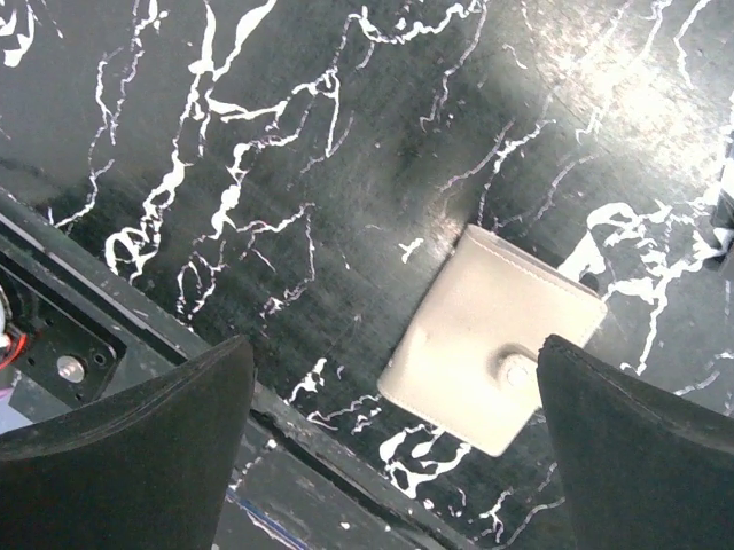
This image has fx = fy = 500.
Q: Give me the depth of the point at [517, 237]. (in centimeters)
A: 24.1cm.
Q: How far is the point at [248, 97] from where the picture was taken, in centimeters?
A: 25.3cm.
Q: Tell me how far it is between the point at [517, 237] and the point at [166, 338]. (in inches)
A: 8.9in.
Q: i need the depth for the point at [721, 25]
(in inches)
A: 7.5in.
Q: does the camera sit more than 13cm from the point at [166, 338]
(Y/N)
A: Y.
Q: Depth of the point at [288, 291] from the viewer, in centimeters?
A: 28.6cm.
